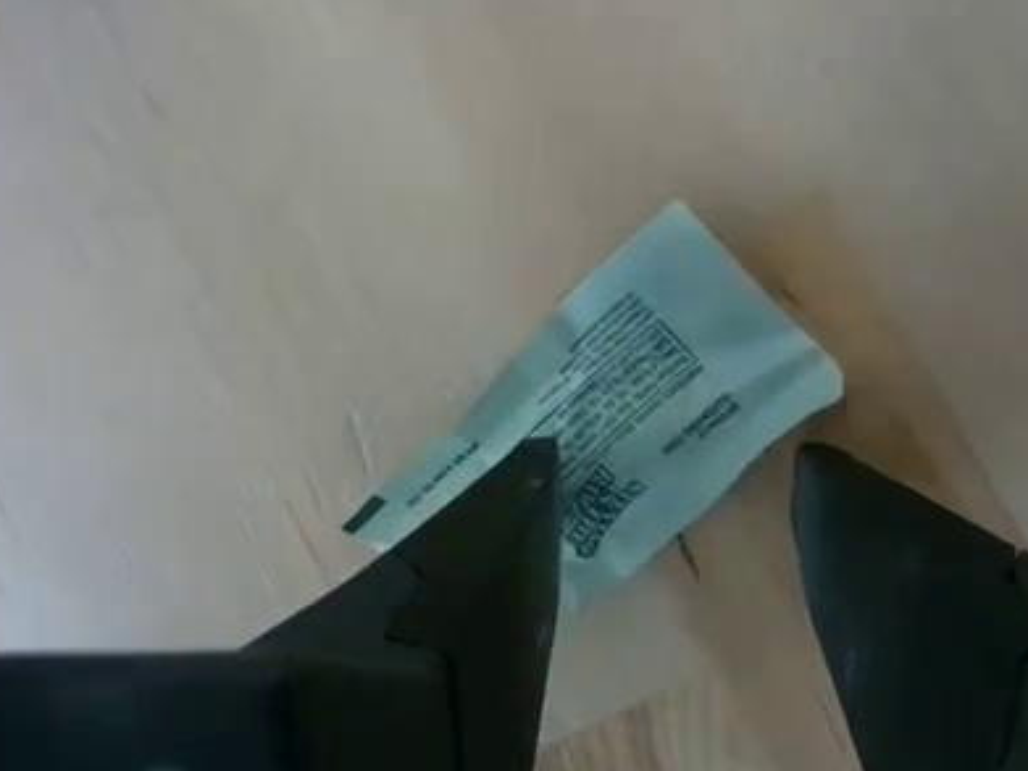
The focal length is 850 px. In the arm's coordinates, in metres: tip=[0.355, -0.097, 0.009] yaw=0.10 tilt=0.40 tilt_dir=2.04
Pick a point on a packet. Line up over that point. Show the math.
Packet: pixel (608, 406)
Spot straight below the gripper: (680, 477)
Offset right in the image ~ -0.009 m
Offset up in the image ~ 0.010 m
Image right, in the arm's axes = (cos(yaw), sin(yaw)) = (cos(0.10), sin(0.10)) = (0.995, 0.100)
Image up, in the arm's axes = (-sin(yaw), cos(yaw)) = (-0.100, 0.995)
Move = offset right * image right + offset up * image up = -0.009 * (0.995, 0.100) + 0.010 * (-0.100, 0.995) = (-0.010, 0.009) m
Target = tip + move = (0.355, -0.097) + (-0.010, 0.009) = (0.345, -0.088) m
Distance to move = sqrt((-0.010)**2 + 0.009**2) = 0.013 m
Lined up before moving (within 0.02 m)? 0.013 < 0.02, so yes
